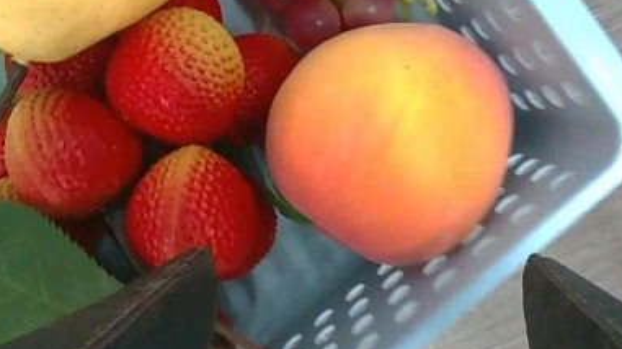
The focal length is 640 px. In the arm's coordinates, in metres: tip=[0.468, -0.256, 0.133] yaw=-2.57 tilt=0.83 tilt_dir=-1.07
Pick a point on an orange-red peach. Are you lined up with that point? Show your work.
Orange-red peach: at (389, 123)
Where the gripper would land if it went straight down: (359, 241)
Error right in the image ≈ 0.007 m
Error up in the image ≈ 0.033 m
Image right, in the arm's axes = (cos(yaw), sin(yaw)) = (cos(-2.57), sin(-2.57)) = (-0.841, -0.541)
Image up, in the arm's axes = (-sin(yaw), cos(yaw)) = (0.541, -0.841)
Move = error right · image right + error up · image up = 0.007 · (-0.841, -0.541) + 0.033 · (0.541, -0.841) = (0.012, -0.032) m
Target = tip + move = (0.468, -0.256) + (0.012, -0.032) = (0.480, -0.288) m
Length of the move = √(0.012² + (-0.032)²) = 0.034 m
Lined up (within 0.02 m)? 0.034 ≥ 0.02, so no
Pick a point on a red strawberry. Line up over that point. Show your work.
Red strawberry: at (175, 66)
Where the gripper would land if it went straight down: (359, 241)
Error right in the image ≈ -0.050 m
Error up in the image ≈ 0.048 m
Image right, in the arm's axes = (cos(yaw), sin(yaw)) = (cos(-2.57), sin(-2.57)) = (-0.841, -0.541)
Image up, in the arm's axes = (-sin(yaw), cos(yaw)) = (0.541, -0.841)
Move = error right · image right + error up · image up = -0.050 · (-0.841, -0.541) + 0.048 · (0.541, -0.841) = (0.068, -0.013) m
Target = tip + move = (0.468, -0.256) + (0.068, -0.013) = (0.536, -0.269) m
Length of the move = √(0.068² + (-0.013)²) = 0.069 m
Lined up to begin with (within 0.02 m)? 0.069 ≥ 0.02, so no
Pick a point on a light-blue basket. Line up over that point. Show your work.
Light-blue basket: at (342, 318)
Where the gripper would land if it went straight down: (359, 241)
Error right in the image ≈ -0.004 m
Error up in the image ≈ -0.031 m
Image right, in the arm's axes = (cos(yaw), sin(yaw)) = (cos(-2.57), sin(-2.57)) = (-0.841, -0.541)
Image up, in the arm's axes = (-sin(yaw), cos(yaw)) = (0.541, -0.841)
Move = error right · image right + error up · image up = -0.004 · (-0.841, -0.541) + (-0.031) · (0.541, -0.841) = (-0.013, 0.028) m
Target = tip + move = (0.468, -0.256) + (-0.013, 0.028) = (0.455, -0.228) m
Length of the move = √((-0.013)² + 0.028²) = 0.031 m
Lined up to begin with (within 0.02 m)? 0.031 ≥ 0.02, so no
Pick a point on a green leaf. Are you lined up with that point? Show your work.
Green leaf: at (8, 276)
Where the gripper would land if it went straight down: (359, 241)
Error right in the image ≈ -0.091 m
Error up in the image ≈ -0.007 m
Image right, in the arm's axes = (cos(yaw), sin(yaw)) = (cos(-2.57), sin(-2.57)) = (-0.841, -0.541)
Image up, in the arm's axes = (-sin(yaw), cos(yaw)) = (0.541, -0.841)
Move = error right · image right + error up · image up = -0.091 · (-0.841, -0.541) + (-0.007) · (0.541, -0.841) = (0.073, 0.055) m
Target = tip + move = (0.468, -0.256) + (0.073, 0.055) = (0.541, -0.201) m
Length of the move = √(0.073² + 0.055²) = 0.091 m
Lined up (within 0.02 m)? 0.091 ≥ 0.02, so no
